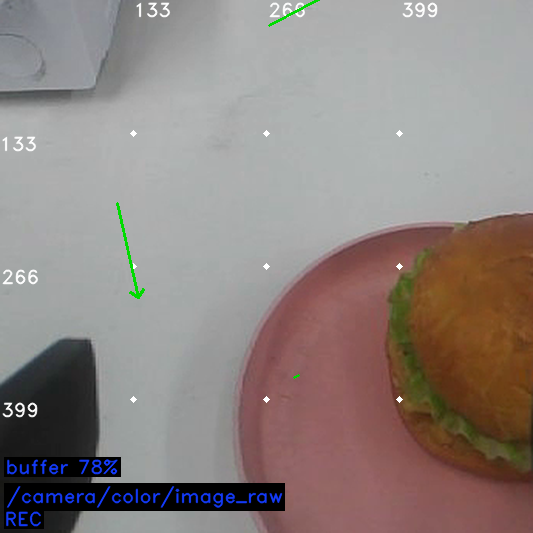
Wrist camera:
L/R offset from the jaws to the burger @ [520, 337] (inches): 3.1 right
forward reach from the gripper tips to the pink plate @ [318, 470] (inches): 7.2
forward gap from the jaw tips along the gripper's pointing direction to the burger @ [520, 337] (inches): 5.9
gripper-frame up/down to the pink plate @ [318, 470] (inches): 6.8 down
